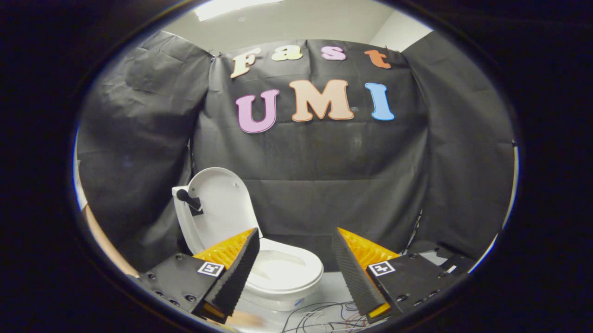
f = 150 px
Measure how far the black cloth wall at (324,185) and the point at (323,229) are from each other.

12.2 inches

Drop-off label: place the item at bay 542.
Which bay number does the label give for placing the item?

Bay 542

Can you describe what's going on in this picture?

A wide, round camera view looks past two black and yellow gripper fingers toward a white toilet. Dark cloth hangs around the space, with colorful letters spelling "Fast UMI" on it. Some thin wires lie on the floor near the toilet.

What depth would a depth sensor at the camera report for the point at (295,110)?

30.5 inches

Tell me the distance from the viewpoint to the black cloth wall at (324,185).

32.4 inches

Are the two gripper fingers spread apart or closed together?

Spread apart

